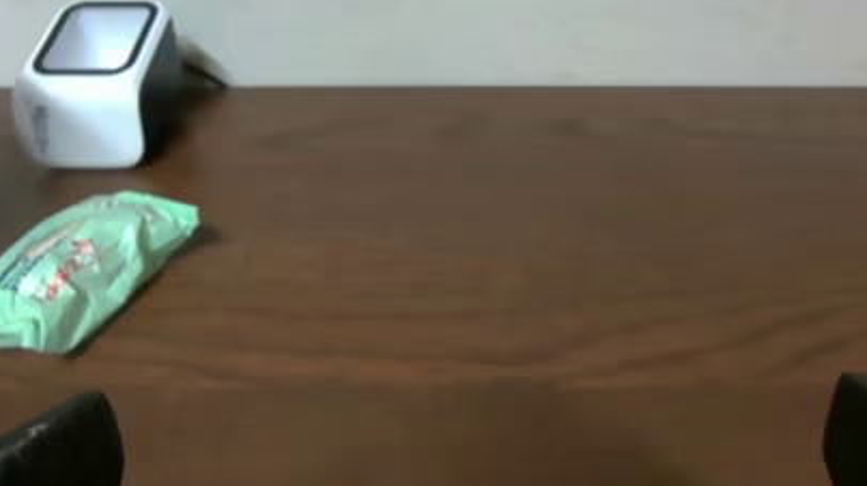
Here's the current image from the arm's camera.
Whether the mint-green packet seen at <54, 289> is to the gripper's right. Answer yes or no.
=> no
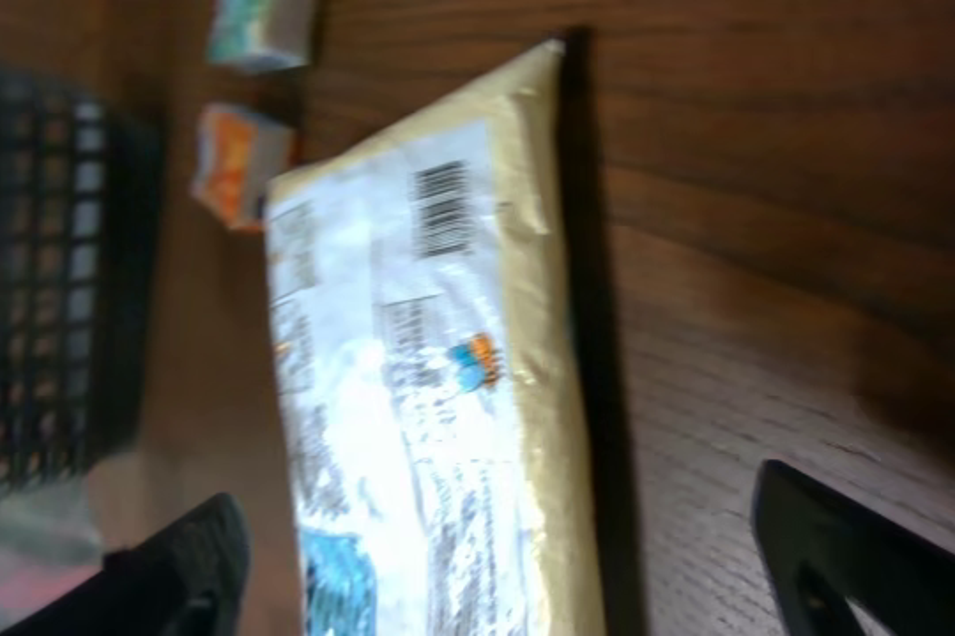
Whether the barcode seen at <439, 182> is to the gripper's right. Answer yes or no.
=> no
